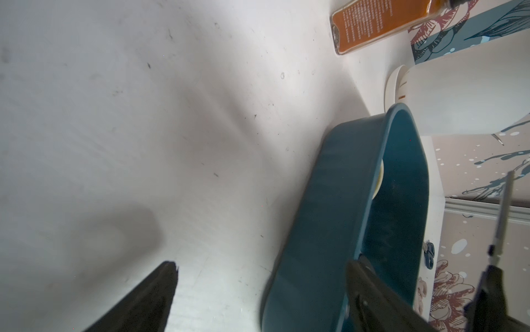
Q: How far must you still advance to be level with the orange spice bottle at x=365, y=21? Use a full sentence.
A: In the gripper's forward direction, the gap from the tips to the orange spice bottle at x=365, y=21 measures 0.160 meters.
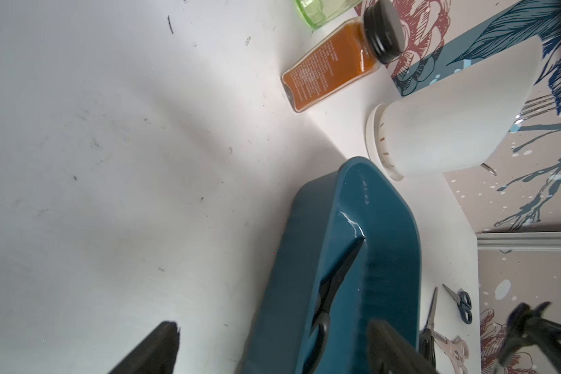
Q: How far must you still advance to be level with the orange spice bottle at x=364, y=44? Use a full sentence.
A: In the gripper's forward direction, the gap from the tips to the orange spice bottle at x=364, y=44 measures 0.155 meters.
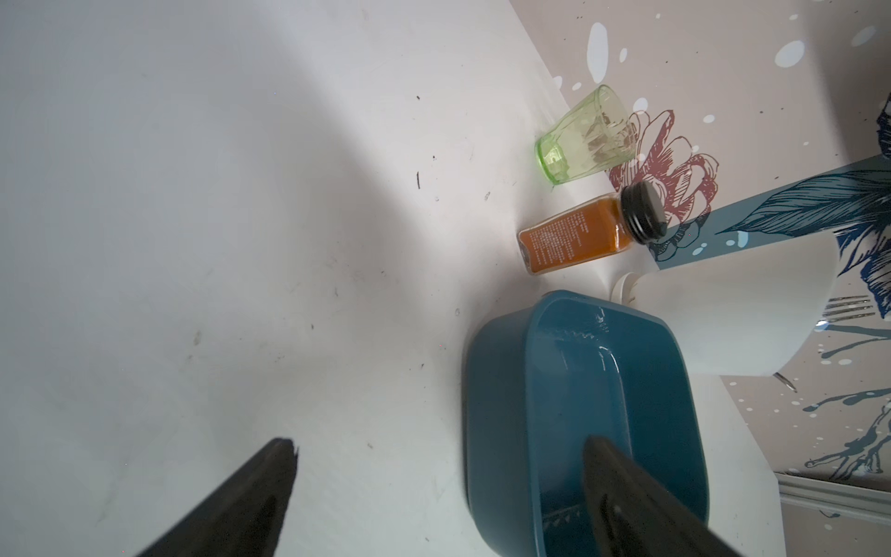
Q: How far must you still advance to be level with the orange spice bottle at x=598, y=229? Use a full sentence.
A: In the gripper's forward direction, the gap from the tips to the orange spice bottle at x=598, y=229 measures 0.165 meters.
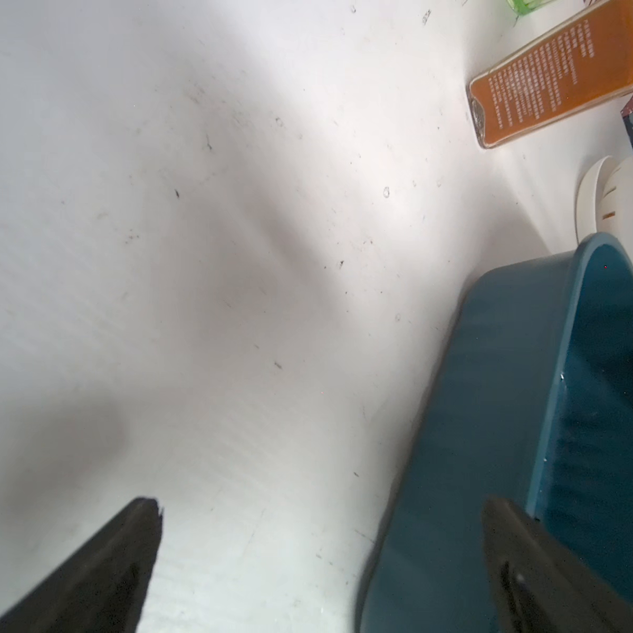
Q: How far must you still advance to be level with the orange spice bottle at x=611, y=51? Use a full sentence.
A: In the gripper's forward direction, the gap from the tips to the orange spice bottle at x=611, y=51 measures 0.144 meters.
